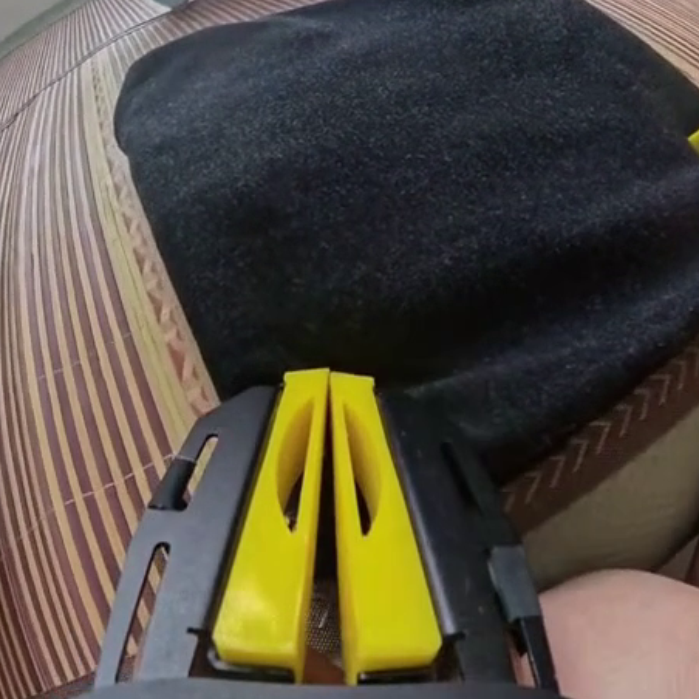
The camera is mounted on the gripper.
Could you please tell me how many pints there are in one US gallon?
There are 8 pints in one US gallon.

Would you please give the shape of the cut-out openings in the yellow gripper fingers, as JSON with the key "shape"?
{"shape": "half-oval"}

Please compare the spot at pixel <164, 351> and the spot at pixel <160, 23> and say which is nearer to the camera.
the spot at pixel <164, 351>

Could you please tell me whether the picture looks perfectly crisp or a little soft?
The picture looks a little soft, with fine details slightly blurred.

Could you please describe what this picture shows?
A gripper with two yellow fingers is held in front of a piece of dark fabric lying on a striped brown and tan mat, with part of a person's skin visible at the lower right.

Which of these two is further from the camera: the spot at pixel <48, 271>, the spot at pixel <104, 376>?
the spot at pixel <48, 271>

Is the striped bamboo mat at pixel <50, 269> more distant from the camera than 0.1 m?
yes

